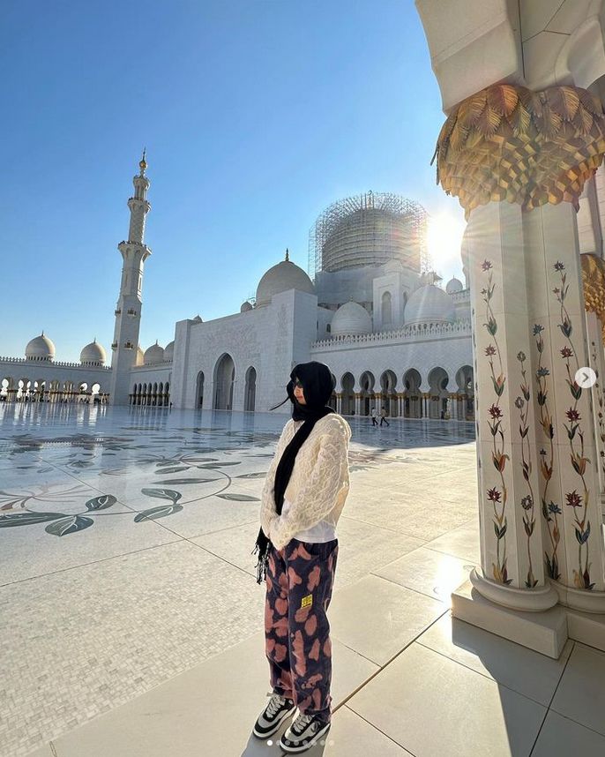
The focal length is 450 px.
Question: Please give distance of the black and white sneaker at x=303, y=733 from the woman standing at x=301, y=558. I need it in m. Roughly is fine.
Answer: 0.7

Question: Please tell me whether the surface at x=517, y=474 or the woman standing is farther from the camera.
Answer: surface at x=517, y=474

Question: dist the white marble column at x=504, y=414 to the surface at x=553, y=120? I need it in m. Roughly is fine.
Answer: 1.9

